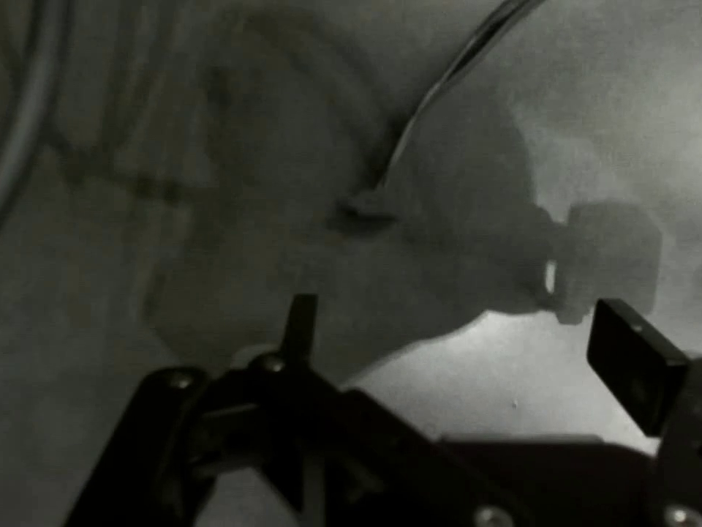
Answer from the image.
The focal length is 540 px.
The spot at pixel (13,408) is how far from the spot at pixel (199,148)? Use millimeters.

132 mm.

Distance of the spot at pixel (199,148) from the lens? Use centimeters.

18.5 cm.

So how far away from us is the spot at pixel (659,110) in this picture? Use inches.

6.7 in.

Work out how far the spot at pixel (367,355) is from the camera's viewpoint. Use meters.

0.198 m.

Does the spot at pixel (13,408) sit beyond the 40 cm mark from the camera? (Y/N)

N.

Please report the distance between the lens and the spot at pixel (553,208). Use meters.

0.180 m.

